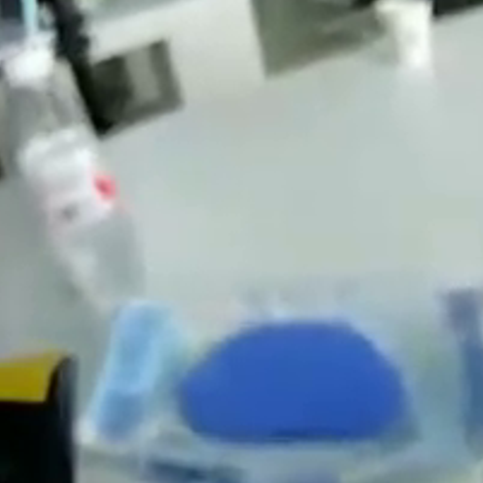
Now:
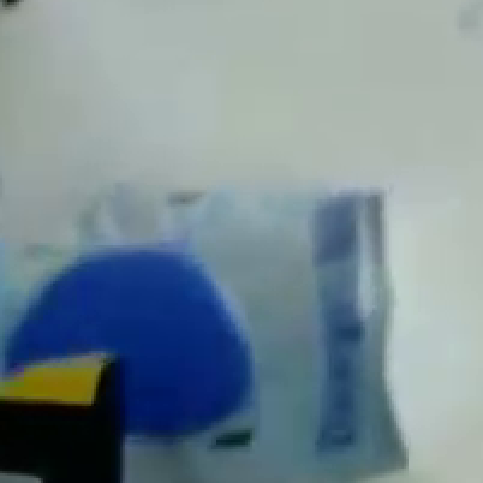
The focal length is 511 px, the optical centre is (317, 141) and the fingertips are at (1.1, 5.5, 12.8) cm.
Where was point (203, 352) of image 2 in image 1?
[367, 388]
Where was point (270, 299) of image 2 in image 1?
[417, 353]
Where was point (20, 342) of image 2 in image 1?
[190, 382]
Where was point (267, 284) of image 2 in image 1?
[415, 344]
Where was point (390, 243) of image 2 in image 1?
out of view
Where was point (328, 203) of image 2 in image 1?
[452, 291]
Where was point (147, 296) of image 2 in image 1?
[316, 351]
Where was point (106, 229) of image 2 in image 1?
[272, 304]
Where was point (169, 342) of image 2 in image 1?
[336, 382]
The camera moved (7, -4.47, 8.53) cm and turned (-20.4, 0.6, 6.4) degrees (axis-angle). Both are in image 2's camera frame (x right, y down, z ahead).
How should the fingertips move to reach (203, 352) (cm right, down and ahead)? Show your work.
In image 1: (367, 388)
Lens distortion: too large to triangulate
Depth by eye ≈ 15.9 cm
Right of the camera ≈ -3.9 cm
Down from the camera ≈ 7.1 cm
From the fingertips = (right, down, depth) − fingertips = (-3.9, 7.1, 15.9) − (1.1, 5.5, 12.8) = (-5.0, 1.6, 3.1) cm
Would closing now pinch that exact spot? no
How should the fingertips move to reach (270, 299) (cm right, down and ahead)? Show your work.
In image 1: (417, 353)
Lens distortion: too large to triangulate
Depth by eye ≈ 16.8 cm
Right of the camera ≈ -1.6 cm
Down from the camera ≈ 5.4 cm
From the fingertips = (right, down, depth) − fingertips = (-1.6, 5.4, 16.8) − (1.1, 5.5, 12.8) = (-2.7, -0.1, 4.0) cm
Would closing now pinch that exact spot? no
